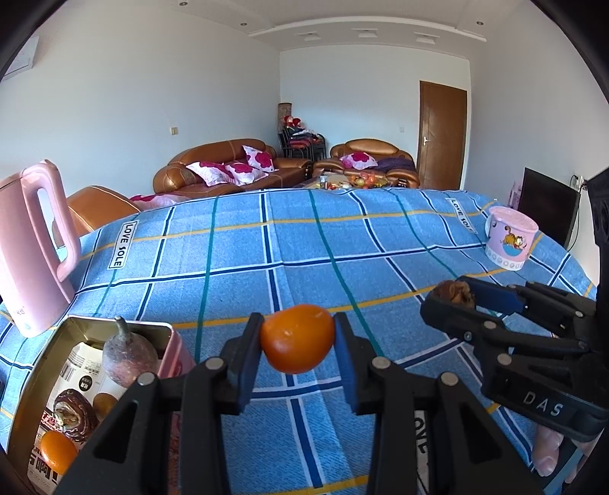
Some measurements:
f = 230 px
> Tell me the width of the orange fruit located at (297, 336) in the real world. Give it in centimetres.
Maybe 3.5 centimetres.
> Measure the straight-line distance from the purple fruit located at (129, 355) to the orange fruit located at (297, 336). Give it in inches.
Around 5.1 inches.
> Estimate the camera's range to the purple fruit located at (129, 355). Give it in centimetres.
Depth: 12.5 centimetres.
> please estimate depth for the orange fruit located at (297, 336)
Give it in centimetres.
I'd say 9.7 centimetres.
